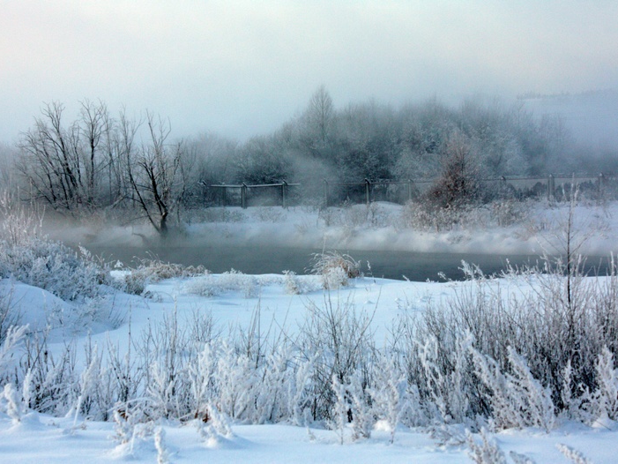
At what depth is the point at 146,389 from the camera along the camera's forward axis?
348 centimetres

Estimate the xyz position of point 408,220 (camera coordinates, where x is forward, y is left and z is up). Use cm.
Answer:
(2466, -509, 57)

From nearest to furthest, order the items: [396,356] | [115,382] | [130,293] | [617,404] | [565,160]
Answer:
[617,404]
[115,382]
[396,356]
[130,293]
[565,160]

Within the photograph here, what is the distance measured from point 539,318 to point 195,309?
6.07 meters

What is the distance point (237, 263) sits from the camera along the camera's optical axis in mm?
21029

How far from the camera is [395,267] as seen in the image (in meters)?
18.5

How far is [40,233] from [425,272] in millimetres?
12446

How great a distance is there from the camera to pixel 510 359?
305 cm

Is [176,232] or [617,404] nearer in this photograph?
[617,404]

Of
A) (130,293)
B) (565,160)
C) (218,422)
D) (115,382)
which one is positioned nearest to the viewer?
(218,422)

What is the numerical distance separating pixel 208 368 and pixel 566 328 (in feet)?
9.46

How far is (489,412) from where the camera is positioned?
336 centimetres

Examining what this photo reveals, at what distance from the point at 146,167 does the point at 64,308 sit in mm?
18544

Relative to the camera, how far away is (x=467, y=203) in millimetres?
24067

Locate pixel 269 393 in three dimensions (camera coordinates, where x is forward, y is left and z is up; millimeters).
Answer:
(3256, 272, -1105)

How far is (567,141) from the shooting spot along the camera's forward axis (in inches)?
1714

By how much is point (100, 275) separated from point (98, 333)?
129 inches

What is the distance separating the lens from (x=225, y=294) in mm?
11189

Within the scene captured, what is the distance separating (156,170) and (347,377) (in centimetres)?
2337

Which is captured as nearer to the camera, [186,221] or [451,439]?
[451,439]

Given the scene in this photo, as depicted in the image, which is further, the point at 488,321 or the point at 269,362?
the point at 488,321

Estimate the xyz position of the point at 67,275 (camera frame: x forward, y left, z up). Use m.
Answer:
(8.39, 4.31, -0.78)

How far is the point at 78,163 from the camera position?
93.2ft
